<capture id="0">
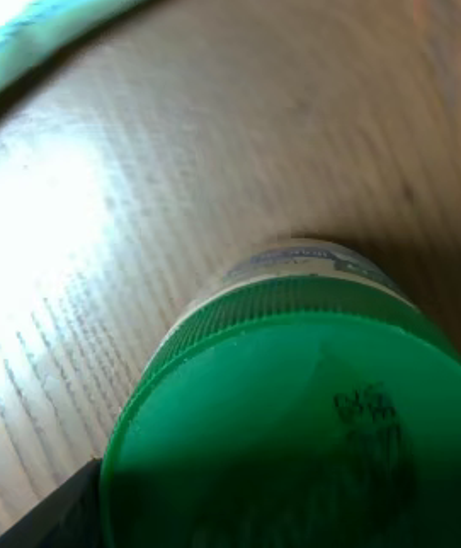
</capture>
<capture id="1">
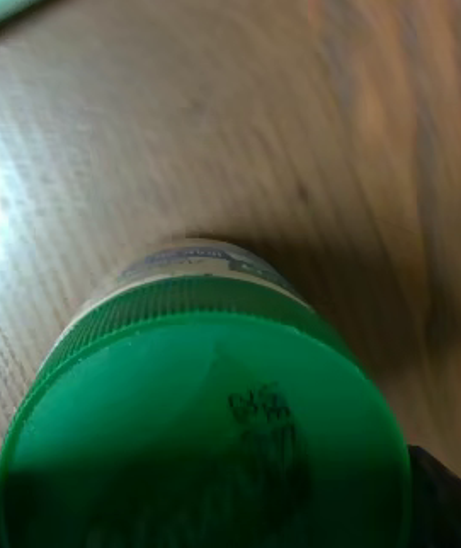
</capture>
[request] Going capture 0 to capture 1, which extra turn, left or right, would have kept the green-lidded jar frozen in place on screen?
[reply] Left
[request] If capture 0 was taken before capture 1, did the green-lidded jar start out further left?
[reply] No
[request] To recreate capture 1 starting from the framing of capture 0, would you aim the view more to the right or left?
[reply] Right
